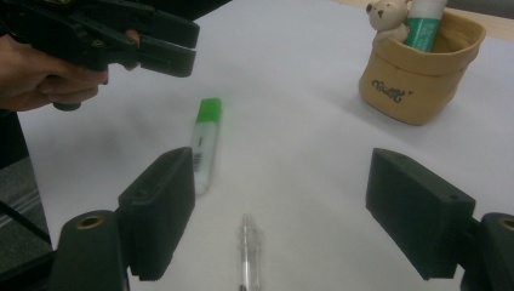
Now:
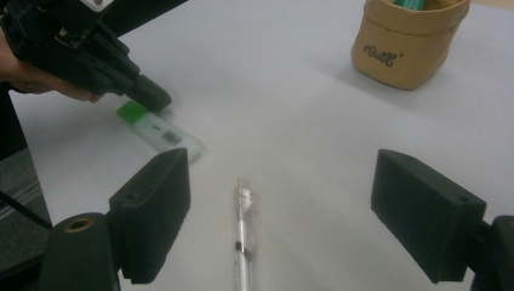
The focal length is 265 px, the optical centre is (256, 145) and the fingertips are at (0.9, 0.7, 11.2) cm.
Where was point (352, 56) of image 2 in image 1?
[359, 87]
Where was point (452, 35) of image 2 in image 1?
[461, 76]
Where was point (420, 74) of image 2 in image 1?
[427, 111]
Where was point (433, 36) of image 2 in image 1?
[442, 77]
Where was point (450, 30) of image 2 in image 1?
[459, 72]
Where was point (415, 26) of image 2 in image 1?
[424, 66]
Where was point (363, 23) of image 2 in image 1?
[371, 58]
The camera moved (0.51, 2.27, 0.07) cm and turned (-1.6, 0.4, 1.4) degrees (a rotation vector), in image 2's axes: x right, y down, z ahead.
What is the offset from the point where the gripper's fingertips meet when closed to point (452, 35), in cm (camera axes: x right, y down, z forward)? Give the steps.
In image 1: (461, 76)
Lens distortion: small
With the camera's turn undone = (461, 76) rotated by (1.6, -0.4, -1.4) degrees = (458, 63)
Parallax in y = 63 - 35 = 28 px
Pixels from centre = 63 - 145 = -82 px
Depth = (focal length · move down - pixels from centre · move ahead) / parallax = (265 · 2.27 - (-82) · 0.07) / 28 = (601.55 - (-5.74)) / 28 = 607.29 / 28 = 21.7 cm
Right of the camera ≈ 16.3 cm
Down from the camera ≈ -9.1 cm
From the fingertips = (right, down, depth) - fingertips = (16.3, -9.1, 21.7) - (0.9, 0.7, 11.2) = (15.4, -9.8, 10.5) cm
Between the fingers? no
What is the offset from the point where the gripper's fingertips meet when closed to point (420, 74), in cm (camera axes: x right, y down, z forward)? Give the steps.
In image 1: (427, 111)
Lens distortion: small
With the camera's turn undone = (427, 111) rotated by (1.6, -0.4, -1.4) degrees = (424, 99)
Parallax in y = 99 - 74 = 25 px
Pixels from centre = 99 - 145 = -46 px
Depth = (focal length · move down - pixels from centre · move ahead) / parallax = (265 · 2.27 - (-46) · 0.07) / 25 = (601.55 - (-3.22)) / 25 = 604.77 / 25 = 24.2 cm
Right of the camera ≈ 15.1 cm
Down from the camera ≈ -6.6 cm
From the fingertips = (right, down, depth) - fingertips = (15.1, -6.6, 24.2) - (0.9, 0.7, 11.2) = (14.2, -7.3, 13.0) cm
Between the fingers? no
